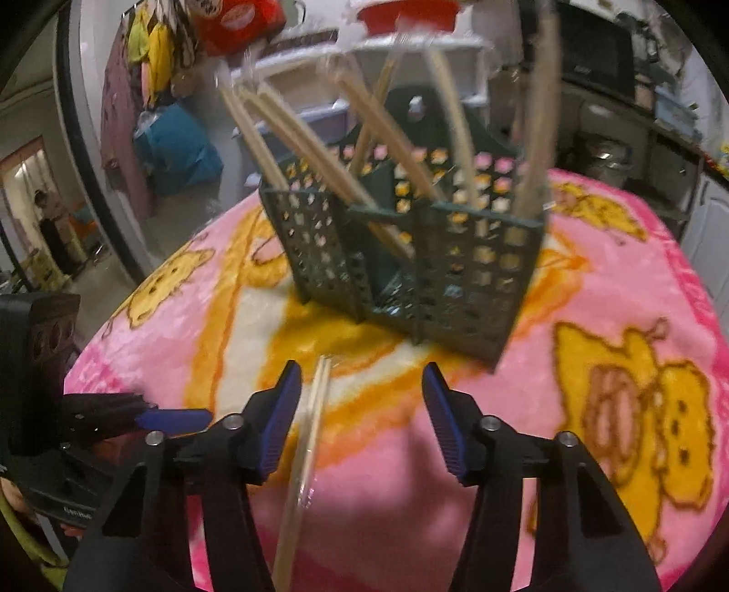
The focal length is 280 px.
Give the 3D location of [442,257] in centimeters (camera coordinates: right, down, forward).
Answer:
(4.1, -2.2, 13.7)

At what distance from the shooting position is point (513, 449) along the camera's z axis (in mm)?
63

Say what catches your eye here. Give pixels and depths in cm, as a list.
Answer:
- caddy (410, 273): 15.7 cm

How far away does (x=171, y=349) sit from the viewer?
22.3 cm

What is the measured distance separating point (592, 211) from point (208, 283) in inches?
21.41

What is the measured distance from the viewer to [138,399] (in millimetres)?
156

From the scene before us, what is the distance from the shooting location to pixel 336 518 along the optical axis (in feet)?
0.377

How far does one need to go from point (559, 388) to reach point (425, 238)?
0.443ft

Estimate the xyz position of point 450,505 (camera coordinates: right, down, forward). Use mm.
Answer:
(46, 108, 112)

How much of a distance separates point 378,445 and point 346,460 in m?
0.020

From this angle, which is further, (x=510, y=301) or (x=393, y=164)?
(x=393, y=164)

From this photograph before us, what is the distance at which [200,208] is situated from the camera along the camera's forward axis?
3.359 feet

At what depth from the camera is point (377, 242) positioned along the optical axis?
170 millimetres

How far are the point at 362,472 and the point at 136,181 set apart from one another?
132.5 cm

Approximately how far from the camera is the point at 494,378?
163 millimetres

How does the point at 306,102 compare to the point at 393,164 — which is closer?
the point at 393,164

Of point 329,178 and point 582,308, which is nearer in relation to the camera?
point 329,178

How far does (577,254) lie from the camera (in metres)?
0.237
